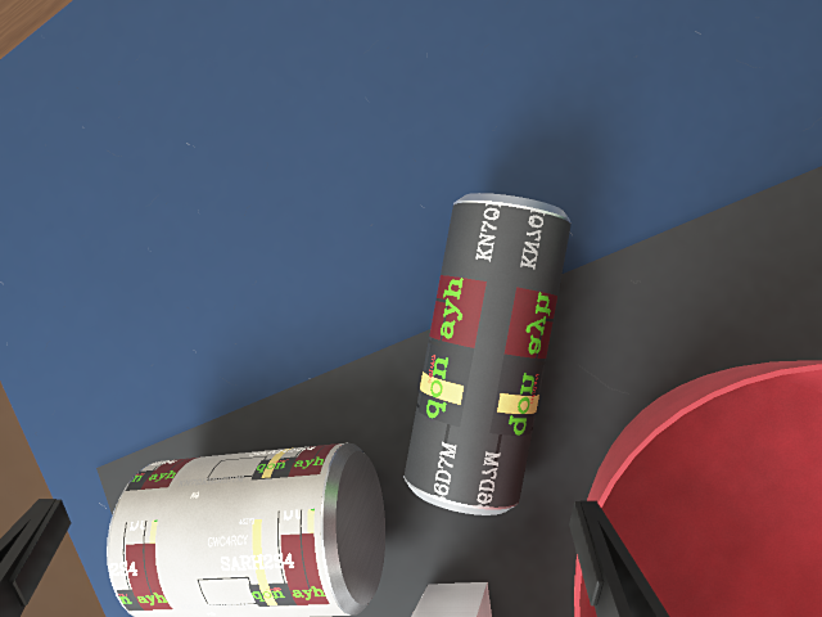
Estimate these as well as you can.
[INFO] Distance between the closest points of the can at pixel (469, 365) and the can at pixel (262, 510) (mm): 20
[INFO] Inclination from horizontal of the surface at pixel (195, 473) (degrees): 64
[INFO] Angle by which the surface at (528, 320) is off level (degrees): 41
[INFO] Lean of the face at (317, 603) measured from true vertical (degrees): 52
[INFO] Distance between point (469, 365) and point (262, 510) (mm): 106
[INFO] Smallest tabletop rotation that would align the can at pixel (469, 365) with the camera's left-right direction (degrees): 79
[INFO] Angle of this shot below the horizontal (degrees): 76
